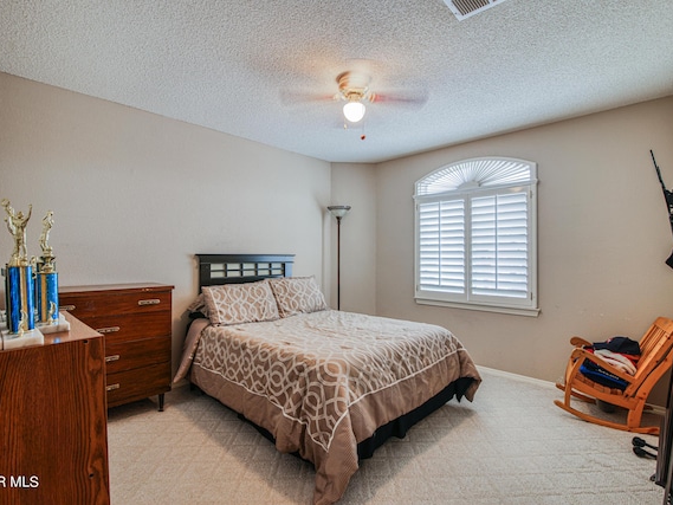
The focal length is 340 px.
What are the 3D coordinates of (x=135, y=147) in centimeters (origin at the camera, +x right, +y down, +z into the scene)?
(-183, -96, 311)

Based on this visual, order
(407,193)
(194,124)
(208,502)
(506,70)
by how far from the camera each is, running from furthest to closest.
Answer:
(407,193) > (194,124) > (506,70) > (208,502)

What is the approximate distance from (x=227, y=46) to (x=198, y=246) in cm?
199

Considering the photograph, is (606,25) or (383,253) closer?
(606,25)

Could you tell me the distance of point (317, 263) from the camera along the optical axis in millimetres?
4706

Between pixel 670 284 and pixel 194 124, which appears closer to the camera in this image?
pixel 670 284

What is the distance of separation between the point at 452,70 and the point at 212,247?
108 inches

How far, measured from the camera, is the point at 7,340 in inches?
37.5

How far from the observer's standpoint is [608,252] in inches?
121

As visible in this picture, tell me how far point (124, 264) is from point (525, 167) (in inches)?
157

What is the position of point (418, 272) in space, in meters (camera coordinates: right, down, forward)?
(1.04, 0.26, 4.42)

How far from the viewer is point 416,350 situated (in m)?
2.56

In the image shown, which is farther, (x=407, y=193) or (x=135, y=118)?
(x=407, y=193)

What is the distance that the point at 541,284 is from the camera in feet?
11.3

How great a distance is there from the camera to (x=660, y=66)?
238cm

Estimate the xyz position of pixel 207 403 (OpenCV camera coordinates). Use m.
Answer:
(-1.13, 1.32, 3.00)

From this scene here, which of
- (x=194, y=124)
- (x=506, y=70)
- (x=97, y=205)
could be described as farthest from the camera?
(x=194, y=124)

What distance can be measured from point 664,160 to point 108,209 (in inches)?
184

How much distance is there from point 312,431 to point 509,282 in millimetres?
2680

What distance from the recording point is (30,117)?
8.51 ft

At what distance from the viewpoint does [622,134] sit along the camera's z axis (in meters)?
3.01

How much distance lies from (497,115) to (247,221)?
9.13 feet

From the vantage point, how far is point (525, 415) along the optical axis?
9.16 feet
